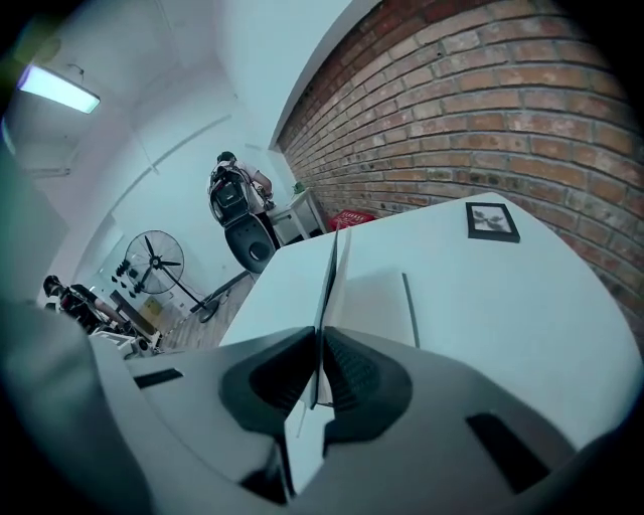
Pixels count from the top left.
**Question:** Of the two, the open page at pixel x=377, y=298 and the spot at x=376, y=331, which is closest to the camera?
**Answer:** the spot at x=376, y=331

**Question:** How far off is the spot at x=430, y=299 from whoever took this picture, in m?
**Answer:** 0.203m

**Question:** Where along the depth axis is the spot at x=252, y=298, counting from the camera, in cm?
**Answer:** 40.8cm

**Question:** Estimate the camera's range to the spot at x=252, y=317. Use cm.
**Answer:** 34.5cm

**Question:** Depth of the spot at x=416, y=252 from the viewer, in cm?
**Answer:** 28.6cm

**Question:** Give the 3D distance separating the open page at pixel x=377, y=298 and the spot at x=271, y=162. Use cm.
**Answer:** 221.8cm

